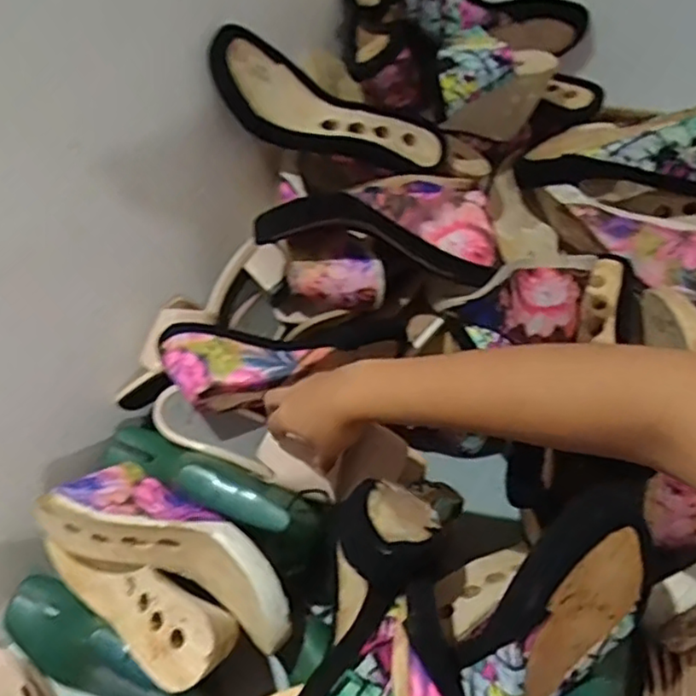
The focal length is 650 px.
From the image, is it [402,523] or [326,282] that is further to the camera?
[326,282]

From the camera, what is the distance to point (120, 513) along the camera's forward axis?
0.530 meters

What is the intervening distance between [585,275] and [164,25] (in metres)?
0.474

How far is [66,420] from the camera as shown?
0.625m

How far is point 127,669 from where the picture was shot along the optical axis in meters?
0.531

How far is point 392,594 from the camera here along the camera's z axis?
1.483ft

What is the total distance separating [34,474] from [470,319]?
1.444 feet

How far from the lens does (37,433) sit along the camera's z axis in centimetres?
59.9

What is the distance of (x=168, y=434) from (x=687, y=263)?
0.514 m

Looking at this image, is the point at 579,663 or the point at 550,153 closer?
the point at 579,663

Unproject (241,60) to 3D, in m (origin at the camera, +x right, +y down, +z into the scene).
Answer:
(-0.105, -0.284, 0.640)

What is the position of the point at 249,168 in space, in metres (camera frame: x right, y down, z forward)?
(-0.112, -0.204, 0.736)

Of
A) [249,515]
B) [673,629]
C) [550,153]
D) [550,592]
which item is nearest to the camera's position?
[550,592]

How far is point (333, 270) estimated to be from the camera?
24.71 inches

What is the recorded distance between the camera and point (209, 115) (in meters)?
0.695

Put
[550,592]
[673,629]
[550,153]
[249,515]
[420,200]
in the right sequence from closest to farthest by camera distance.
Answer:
[550,592]
[673,629]
[249,515]
[420,200]
[550,153]

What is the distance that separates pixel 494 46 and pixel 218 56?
0.273 meters

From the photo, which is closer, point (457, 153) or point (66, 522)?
point (66, 522)

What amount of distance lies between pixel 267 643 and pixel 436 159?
0.469 meters

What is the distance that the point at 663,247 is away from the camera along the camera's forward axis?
0.616 m

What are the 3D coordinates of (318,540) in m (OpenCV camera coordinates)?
(-0.025, 0.165, 0.557)

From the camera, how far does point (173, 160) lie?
2.315 ft

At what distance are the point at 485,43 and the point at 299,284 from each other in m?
0.310
